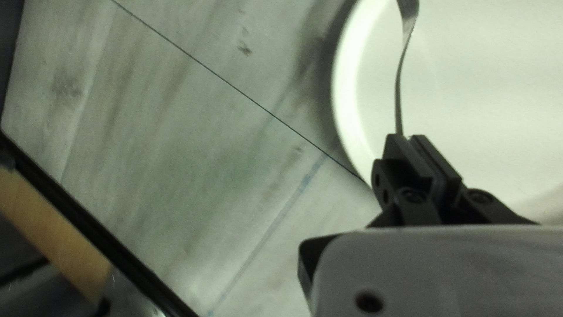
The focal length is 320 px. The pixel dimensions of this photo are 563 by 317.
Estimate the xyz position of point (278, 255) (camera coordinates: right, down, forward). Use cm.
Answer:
(-0.1, 11.2, 36.3)

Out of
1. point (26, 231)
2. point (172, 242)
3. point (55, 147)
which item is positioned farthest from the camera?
point (26, 231)

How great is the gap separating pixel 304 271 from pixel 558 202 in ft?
0.903

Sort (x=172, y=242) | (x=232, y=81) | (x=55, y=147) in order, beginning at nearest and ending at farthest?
(x=232, y=81), (x=172, y=242), (x=55, y=147)

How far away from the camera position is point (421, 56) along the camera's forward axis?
0.896 feet

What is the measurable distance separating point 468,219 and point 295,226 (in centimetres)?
24.8

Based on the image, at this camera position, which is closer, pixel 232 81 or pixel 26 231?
pixel 232 81

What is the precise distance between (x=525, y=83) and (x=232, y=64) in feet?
0.873

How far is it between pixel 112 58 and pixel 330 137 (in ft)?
0.955

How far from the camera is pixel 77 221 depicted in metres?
0.463

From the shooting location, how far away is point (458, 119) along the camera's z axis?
0.272 m

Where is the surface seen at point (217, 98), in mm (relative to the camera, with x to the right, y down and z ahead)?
(-69, -67, 354)

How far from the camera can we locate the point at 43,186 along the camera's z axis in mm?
477

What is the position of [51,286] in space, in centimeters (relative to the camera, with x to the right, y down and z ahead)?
(-39.2, 22.1, 54.2)

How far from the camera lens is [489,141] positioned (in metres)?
0.267

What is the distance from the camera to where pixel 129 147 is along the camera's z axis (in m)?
0.412

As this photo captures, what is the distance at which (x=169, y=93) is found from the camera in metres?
0.375

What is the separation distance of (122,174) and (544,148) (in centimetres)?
45.9

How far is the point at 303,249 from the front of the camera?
0.102 m

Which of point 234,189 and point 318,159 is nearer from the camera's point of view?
point 318,159

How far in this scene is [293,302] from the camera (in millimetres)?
368

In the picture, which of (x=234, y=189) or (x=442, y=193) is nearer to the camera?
(x=442, y=193)
